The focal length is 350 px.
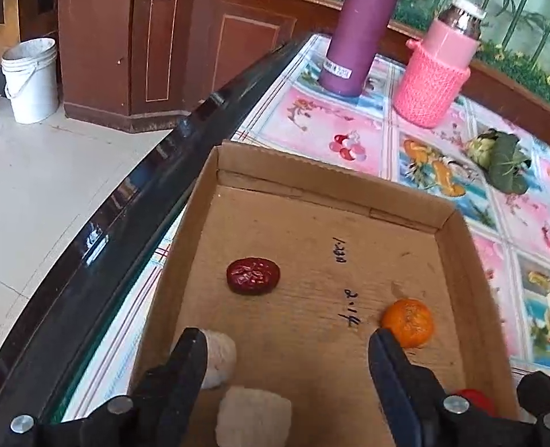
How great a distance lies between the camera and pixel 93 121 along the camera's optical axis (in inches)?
58.15

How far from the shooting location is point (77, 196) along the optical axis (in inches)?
46.87

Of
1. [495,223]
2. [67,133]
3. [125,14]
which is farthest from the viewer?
[67,133]

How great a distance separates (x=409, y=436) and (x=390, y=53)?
4.301 ft

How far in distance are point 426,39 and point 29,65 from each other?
162.6 centimetres

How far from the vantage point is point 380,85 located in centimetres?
50.3

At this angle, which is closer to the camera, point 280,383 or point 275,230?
point 280,383

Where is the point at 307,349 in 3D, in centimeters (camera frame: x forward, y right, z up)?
(19.3, 1.8, -7.2)

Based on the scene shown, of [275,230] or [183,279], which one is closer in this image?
[183,279]

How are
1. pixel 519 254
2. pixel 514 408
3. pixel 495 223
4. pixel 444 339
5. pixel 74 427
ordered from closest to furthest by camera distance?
pixel 74 427 → pixel 514 408 → pixel 444 339 → pixel 519 254 → pixel 495 223

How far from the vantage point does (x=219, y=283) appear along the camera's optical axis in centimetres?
21.3

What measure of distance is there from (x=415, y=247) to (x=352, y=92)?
0.259 metres

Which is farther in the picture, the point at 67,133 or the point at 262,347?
the point at 67,133

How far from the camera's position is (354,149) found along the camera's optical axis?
14.05 inches

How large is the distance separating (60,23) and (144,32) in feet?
1.414

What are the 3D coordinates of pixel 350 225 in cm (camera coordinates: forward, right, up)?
(27.1, 5.9, -0.1)

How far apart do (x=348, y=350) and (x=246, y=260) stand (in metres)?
0.081

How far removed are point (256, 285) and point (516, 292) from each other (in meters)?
0.248

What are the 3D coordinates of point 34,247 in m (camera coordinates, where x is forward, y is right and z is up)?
(1.008, -0.829, -0.069)

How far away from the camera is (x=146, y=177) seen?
0.875 ft

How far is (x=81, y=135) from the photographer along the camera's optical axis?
1423 mm

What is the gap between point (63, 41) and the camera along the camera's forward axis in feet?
3.938

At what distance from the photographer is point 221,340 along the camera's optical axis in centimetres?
16.6
